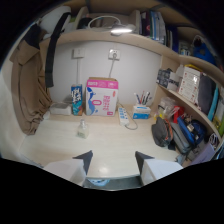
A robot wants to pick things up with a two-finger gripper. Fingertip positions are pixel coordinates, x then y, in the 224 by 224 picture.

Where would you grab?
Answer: [[76, 127], [89, 122]]

